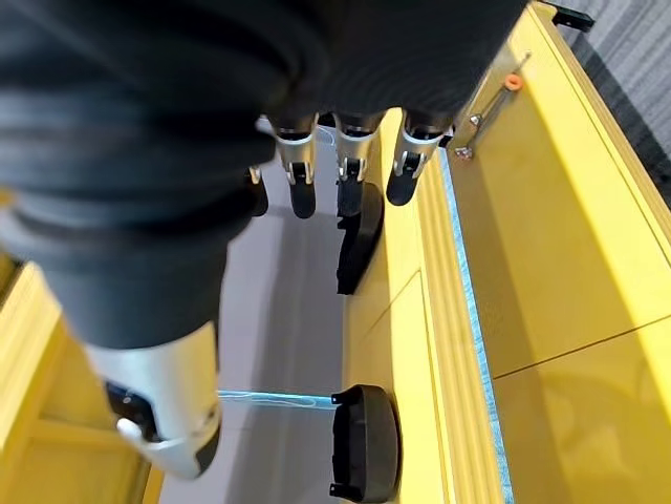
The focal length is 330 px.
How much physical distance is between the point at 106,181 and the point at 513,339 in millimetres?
797

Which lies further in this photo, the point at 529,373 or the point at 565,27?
the point at 565,27

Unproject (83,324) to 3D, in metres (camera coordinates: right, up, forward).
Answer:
(-0.046, -0.011, 0.065)

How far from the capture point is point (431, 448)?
0.304m

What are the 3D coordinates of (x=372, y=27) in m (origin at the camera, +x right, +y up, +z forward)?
(0.010, 0.044, 0.061)

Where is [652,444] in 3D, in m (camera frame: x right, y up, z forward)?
(0.426, -0.226, 0.415)

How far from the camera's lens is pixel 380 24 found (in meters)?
0.061

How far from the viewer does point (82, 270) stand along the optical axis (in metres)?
0.056

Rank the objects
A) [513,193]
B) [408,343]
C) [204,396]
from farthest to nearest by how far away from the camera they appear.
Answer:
[513,193] > [408,343] > [204,396]

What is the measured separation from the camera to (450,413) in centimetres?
29.4

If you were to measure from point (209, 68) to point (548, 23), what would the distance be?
941 mm

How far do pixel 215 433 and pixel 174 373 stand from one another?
1.03 inches

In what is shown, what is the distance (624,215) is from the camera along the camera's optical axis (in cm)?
47.1

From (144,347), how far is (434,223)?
35.6 cm

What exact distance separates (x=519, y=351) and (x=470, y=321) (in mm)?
443

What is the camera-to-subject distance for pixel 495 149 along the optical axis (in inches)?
30.98

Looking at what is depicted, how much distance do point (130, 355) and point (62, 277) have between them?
2.1 centimetres

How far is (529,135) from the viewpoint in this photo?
672mm

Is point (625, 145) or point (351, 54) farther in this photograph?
point (625, 145)

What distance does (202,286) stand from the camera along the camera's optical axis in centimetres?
6.9

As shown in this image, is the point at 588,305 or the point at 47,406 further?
the point at 588,305

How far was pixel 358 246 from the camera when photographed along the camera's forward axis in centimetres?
53.9

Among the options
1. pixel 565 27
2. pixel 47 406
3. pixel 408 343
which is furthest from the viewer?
pixel 565 27
